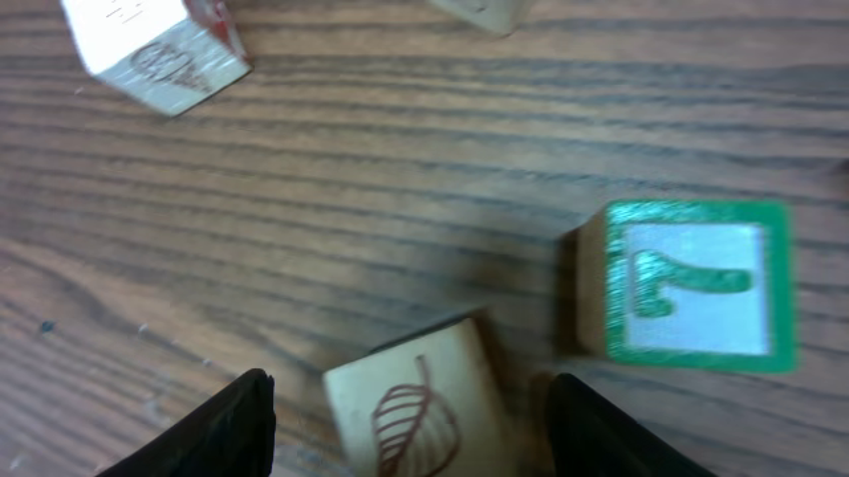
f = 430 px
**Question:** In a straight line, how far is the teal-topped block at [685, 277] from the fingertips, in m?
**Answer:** Approx. 0.058 m.

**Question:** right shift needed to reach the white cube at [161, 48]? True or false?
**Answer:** False.

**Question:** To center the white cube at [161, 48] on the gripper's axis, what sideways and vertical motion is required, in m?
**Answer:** Left: 0.067 m, up: 0.070 m.

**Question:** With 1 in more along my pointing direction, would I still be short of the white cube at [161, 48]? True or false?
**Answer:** True.

